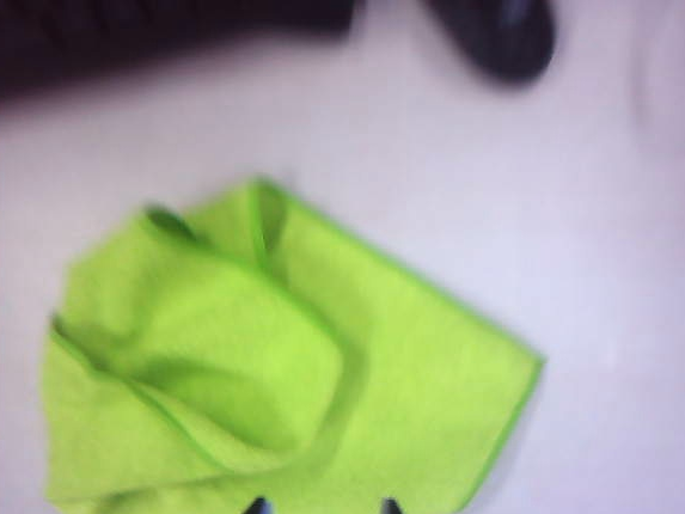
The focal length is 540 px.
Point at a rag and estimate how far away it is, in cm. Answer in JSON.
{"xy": [274, 372], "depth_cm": 26.0}
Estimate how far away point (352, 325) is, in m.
0.282
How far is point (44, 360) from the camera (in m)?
0.255
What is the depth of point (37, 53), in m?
0.282
